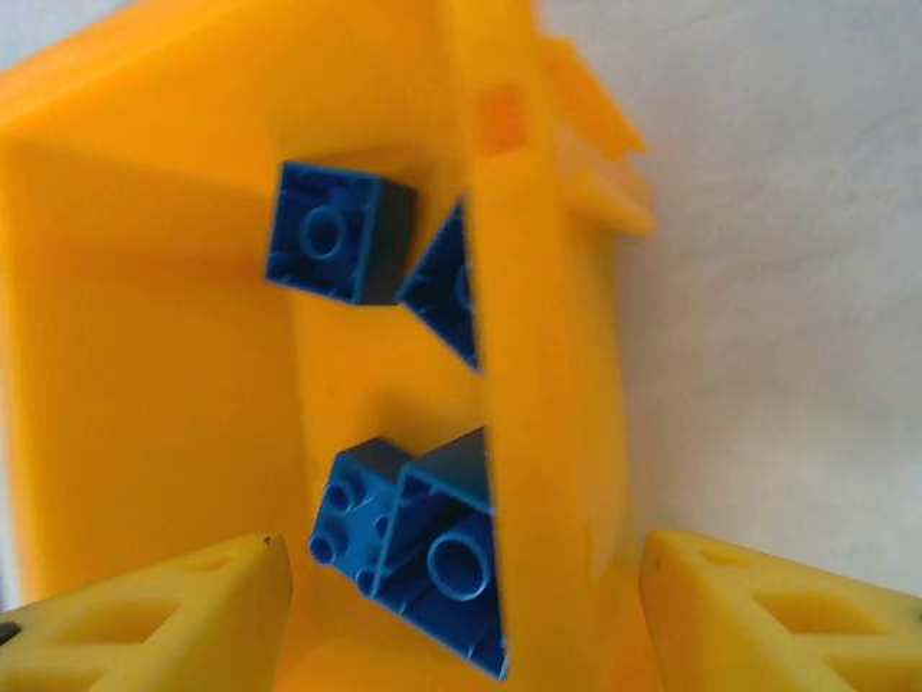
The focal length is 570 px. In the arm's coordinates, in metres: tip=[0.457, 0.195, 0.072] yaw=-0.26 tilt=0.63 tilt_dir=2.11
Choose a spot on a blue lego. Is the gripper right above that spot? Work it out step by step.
Blue lego: pixel (343, 222)
Going straight down, the gripper lands at: (492, 538)
Gap right in the image: about -0.043 m
Gap up in the image: about 0.063 m
Image right, in the arm's axes = (cos(yaw), sin(yaw)) = (cos(-0.26), sin(-0.26)) = (0.966, -0.257)
Image up, in the arm's axes = (-sin(yaw), cos(yaw)) = (0.257, 0.966)
Move = gap right * image right + gap up * image up = -0.043 * (0.966, -0.257) + 0.063 * (0.257, 0.966) = (-0.025, 0.072) m
Goal = tip + move = (0.457, 0.195) + (-0.025, 0.072) = (0.432, 0.267) m
Length of the move = sqrt((-0.025)^2 + 0.072^2) = 0.076 m
Lined up (within 0.02 m)? 0.076 >= 0.02, so no
